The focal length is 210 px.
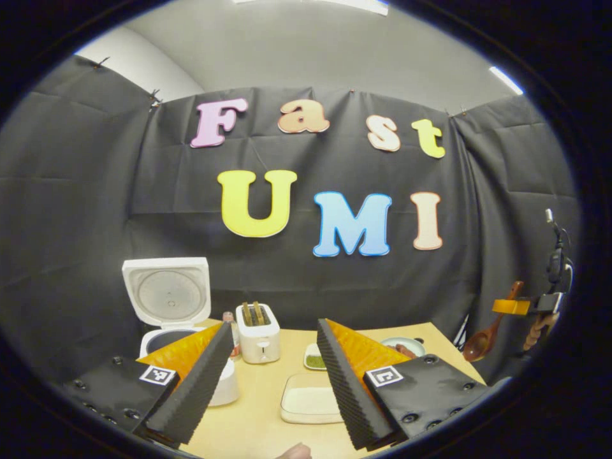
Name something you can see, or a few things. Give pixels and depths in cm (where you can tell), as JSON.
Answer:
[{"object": "white toaster", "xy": [258, 331], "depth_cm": 55.5}, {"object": "white rice cooker", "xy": [167, 299], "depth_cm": 47.6}, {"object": "wooden table", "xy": [250, 421]}, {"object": "small bottle", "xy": [230, 319]}, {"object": "spoon", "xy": [481, 343]}, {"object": "bowl", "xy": [403, 346], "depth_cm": 62.1}]

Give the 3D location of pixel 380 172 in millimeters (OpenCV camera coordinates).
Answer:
(357, -299, 874)

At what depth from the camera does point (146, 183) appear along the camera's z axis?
817 millimetres

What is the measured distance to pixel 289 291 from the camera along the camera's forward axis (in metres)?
0.90

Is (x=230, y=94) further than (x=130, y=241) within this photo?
Yes

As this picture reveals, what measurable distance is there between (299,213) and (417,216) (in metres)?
0.57

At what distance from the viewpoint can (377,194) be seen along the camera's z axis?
871 millimetres

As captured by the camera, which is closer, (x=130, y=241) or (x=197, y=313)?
(x=197, y=313)

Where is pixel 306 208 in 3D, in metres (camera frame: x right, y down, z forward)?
(0.005, -0.103, 0.884)

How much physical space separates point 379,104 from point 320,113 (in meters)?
0.36

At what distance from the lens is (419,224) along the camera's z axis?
2.852 feet

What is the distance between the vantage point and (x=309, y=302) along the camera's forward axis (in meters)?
0.91

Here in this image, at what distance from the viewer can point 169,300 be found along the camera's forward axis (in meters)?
0.48

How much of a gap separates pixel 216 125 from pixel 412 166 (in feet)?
3.40

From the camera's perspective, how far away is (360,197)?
2.883 feet

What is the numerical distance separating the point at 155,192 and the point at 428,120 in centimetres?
159.6

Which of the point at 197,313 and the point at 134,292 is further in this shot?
the point at 197,313

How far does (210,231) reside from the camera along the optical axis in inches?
33.90
